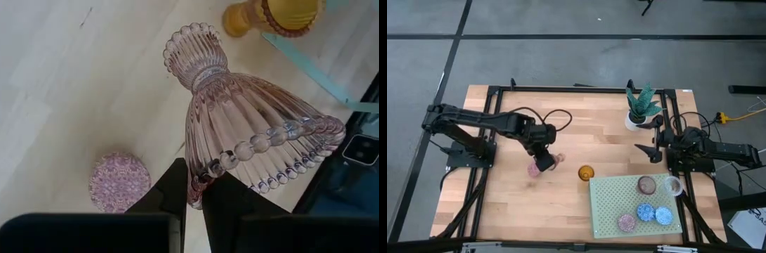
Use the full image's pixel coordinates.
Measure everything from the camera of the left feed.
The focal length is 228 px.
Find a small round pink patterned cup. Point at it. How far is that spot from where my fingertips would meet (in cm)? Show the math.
Where the fingertips would meet: pixel (192, 168), depth ≈ 11.0 cm
Small round pink patterned cup: pixel (120, 180), depth ≈ 22.3 cm
Forward = object depth - fingertip depth = 22.3 - 11.0 = 11.3 cm
Right of the fingertips ≈ -6.0 cm
Down from the fingertips ≈ 3.2 cm
Straight-line distance = √(forward² + right² + down²) = √(11.3² + (-6.0)² + 3.2²) = 13.2 cm
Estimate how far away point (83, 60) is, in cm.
22.8
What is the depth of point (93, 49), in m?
0.230
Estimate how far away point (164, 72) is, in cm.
25.7
